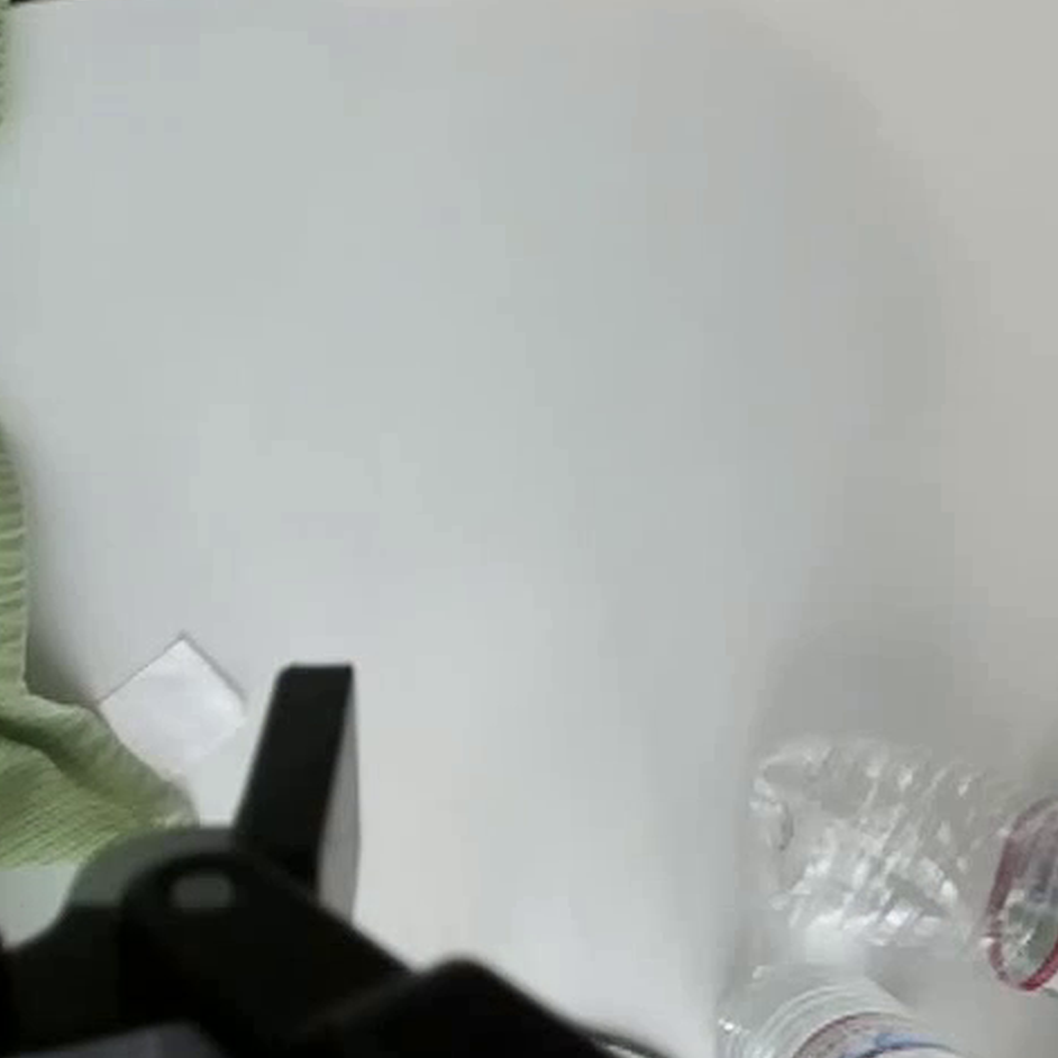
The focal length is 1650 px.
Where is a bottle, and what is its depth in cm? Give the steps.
Location: (922, 859)
Edge pixels: (1012, 987), (1056, 801)
Apparent size = √((1056 - 1012)² + (987 - 801)²) = 191 px
Physical size ≈ 6.3 cm
Distance = focal length · physical size / apparent size = 1650 · 6.3 / 191 = 54.4 cm
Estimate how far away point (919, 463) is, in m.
0.586
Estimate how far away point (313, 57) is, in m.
0.577
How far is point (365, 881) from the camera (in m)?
0.573
